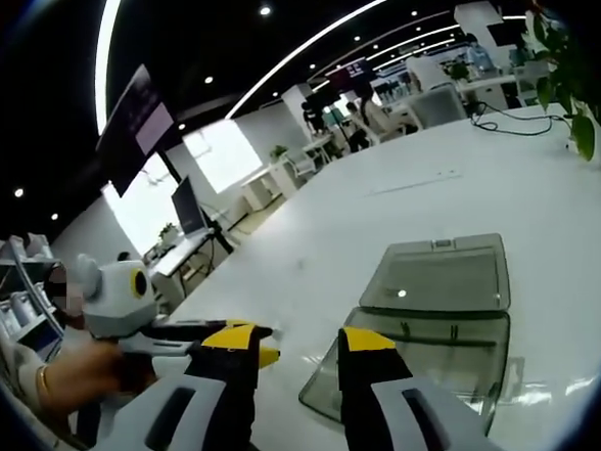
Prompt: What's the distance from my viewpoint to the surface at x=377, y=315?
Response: The camera is 20.0cm from the surface at x=377, y=315.

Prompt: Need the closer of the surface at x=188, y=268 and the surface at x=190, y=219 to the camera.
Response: That's the surface at x=190, y=219.

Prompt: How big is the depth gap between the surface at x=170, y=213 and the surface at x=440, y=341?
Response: Around 379.8cm deeper.

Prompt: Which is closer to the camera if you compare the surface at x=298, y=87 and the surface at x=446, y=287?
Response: the surface at x=446, y=287

